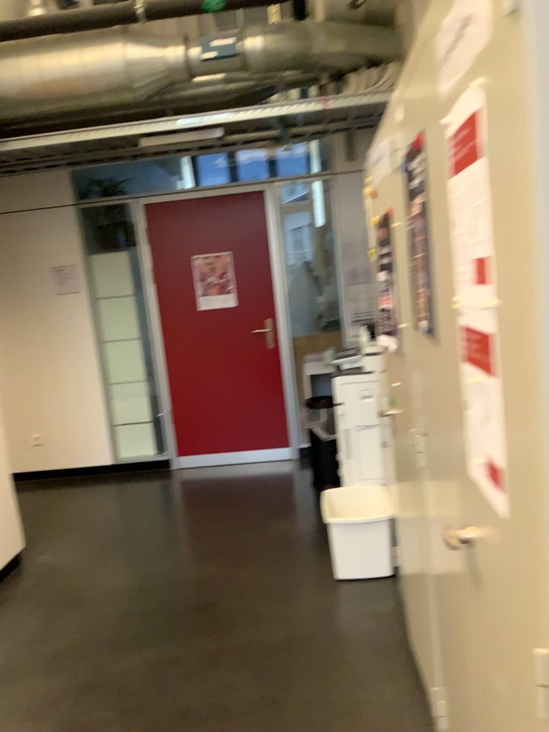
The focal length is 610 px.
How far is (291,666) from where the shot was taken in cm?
227

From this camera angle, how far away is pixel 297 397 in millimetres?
4805

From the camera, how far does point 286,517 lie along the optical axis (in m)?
3.70

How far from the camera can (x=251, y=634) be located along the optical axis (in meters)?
2.50

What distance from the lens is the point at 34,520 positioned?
13.1 feet

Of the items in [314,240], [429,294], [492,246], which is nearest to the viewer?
[492,246]

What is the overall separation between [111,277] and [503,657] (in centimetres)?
439

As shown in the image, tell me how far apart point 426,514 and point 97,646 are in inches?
63.0

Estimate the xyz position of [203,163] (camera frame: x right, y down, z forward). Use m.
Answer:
(-0.52, -1.45, 4.51)

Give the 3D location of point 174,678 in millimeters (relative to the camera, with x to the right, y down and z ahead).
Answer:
(-371, 1200, 2271)

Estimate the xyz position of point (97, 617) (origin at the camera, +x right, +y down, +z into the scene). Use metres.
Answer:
(-0.80, 1.19, 2.77)

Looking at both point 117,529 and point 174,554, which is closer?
point 174,554

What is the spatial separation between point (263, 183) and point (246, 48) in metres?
1.28

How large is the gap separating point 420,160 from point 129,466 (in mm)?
4202

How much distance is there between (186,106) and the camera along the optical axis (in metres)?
3.48

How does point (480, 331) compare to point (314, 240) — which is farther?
point (314, 240)

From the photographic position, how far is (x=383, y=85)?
3508mm

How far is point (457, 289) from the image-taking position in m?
1.02

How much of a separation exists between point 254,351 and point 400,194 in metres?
3.10

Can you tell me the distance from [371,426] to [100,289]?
8.82 ft

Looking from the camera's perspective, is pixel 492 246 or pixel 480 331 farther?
pixel 480 331

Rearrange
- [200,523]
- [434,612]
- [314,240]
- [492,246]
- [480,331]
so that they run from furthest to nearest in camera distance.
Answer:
[314,240] > [200,523] > [434,612] > [480,331] > [492,246]

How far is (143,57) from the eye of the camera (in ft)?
10.8
